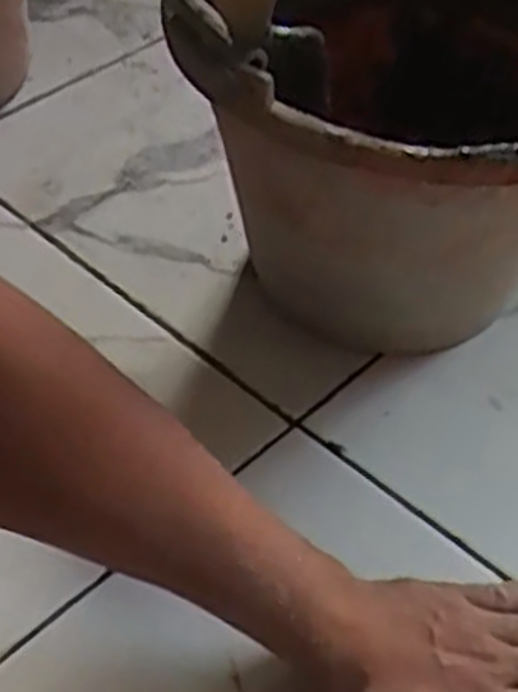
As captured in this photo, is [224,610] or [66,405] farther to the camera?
[224,610]

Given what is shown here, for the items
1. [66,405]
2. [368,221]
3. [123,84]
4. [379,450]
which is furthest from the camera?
[123,84]

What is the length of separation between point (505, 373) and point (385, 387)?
7.7 centimetres

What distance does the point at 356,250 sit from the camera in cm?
53.9

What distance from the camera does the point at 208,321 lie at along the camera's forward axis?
0.692m

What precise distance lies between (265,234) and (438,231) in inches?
5.41

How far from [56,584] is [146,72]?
55.1 centimetres

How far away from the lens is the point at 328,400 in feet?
1.942

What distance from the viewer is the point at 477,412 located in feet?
1.874

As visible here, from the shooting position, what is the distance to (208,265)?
68.1 cm

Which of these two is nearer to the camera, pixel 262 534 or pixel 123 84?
pixel 262 534

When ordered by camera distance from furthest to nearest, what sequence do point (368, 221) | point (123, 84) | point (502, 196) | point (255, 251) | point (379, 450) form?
point (123, 84) → point (255, 251) → point (379, 450) → point (368, 221) → point (502, 196)

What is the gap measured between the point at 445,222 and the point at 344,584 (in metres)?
0.189

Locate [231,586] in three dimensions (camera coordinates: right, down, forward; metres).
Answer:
(-0.011, 0.099, 0.384)

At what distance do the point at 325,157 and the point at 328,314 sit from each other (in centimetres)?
17.1

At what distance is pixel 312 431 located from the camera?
57.3 centimetres

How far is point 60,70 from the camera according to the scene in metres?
0.898

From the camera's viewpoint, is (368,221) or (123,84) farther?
(123,84)

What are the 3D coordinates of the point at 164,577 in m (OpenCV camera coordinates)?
(-0.040, 0.097, 0.391)

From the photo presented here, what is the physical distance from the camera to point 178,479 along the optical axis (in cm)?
37.8

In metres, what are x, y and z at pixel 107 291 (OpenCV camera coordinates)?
(-0.108, -0.039, 0.674)

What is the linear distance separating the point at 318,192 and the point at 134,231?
0.240 metres

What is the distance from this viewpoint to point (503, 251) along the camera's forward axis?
516 mm
